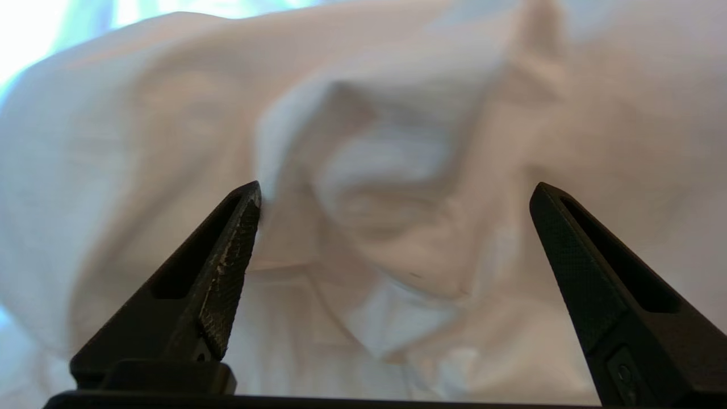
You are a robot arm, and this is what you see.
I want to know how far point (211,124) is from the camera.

Roughly 5.4 inches from the viewpoint.

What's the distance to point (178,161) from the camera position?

It's 5.4 inches away.

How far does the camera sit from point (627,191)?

Its depth is about 6.1 inches.

